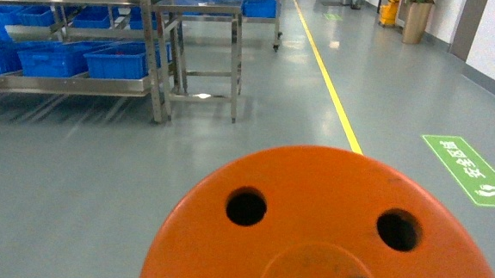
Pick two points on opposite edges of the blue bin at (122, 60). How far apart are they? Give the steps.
Physical size ≈ 35.8 cm
Endpoints: (87, 60), (145, 60)
Apparent size = 145 − 87 = 58 px
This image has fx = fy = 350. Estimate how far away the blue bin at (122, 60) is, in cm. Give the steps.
Distance from the camera = focal length × physical size / apparent size = 350 × 35.8 / 58 = 216.0 cm
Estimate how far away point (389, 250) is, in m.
0.072
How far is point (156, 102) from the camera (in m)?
2.382
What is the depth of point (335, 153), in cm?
8.6
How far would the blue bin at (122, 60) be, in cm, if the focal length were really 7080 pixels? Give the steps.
Distance from the camera = focal length × physical size / apparent size = 7080 × 35.8 / 58 = 4370.1 cm
